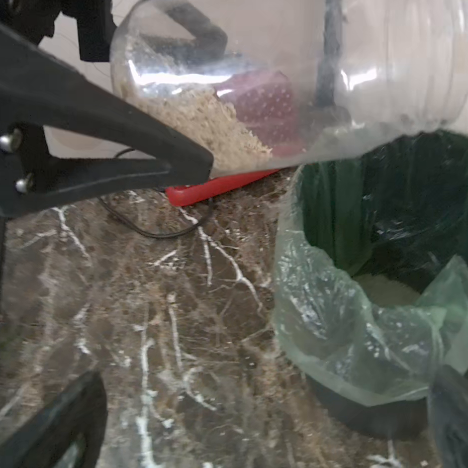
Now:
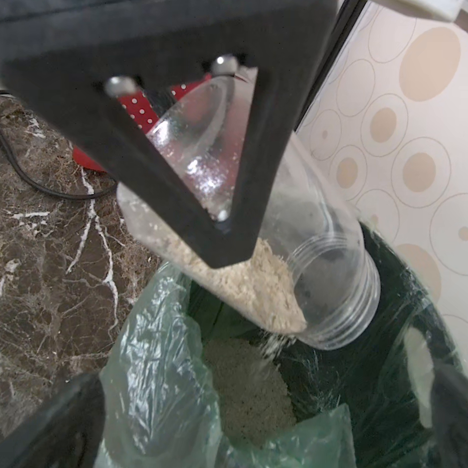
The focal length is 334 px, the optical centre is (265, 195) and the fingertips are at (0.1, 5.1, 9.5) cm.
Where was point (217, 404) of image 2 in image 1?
[359, 287]
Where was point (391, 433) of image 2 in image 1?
out of view
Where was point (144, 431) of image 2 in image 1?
[319, 326]
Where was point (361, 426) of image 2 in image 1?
out of view
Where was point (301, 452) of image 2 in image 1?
[435, 297]
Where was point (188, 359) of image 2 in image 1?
[326, 269]
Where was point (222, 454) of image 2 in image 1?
[376, 314]
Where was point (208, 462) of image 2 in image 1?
[368, 321]
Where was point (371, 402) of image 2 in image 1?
out of view
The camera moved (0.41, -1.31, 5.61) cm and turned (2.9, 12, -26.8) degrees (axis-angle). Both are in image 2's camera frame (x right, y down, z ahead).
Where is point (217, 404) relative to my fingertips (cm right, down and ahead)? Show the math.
Match in image 1: (359, 287)
Lens distortion: small
With the camera's turn undone = (359, 287) rotated by (-2.9, -12, 26.8) degrees = (236, 319)
Parallax in y = 319 - 404 = -85 px
Pixels from centre = 319 - 195 = 124 px
Depth = (focal length * move down - pixels from centre * move ahead) / parallax = (334 * (-1.31) - 124 * 5.61) / (-85) = (-437.54 - 695.64) / (-85) = -1133.18 / (-85) = 13.3 cm
Right of the camera ~ -1.9 cm
Down from the camera ~ 7.8 cm
From the fingertips = (right, down, depth) - fingertips = (-1.9, 7.8, 13.3) - (0.1, 5.1, 9.5) = (-2.0, 2.7, 3.8) cm
Between the fingers? no
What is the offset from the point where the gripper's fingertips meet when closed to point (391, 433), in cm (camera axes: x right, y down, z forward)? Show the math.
Match in image 1: out of view, so can't triangulate
Depth ~ 24.3 cm
Right of the camera ~ 9.2 cm
Down from the camera ~ 16.2 cm
From the fingertips = (right, down, depth) - fingertips = (9.2, 16.2, 24.3) - (0.1, 5.1, 9.5) = (9.1, 11.1, 14.8) cm
Between the fingers? no
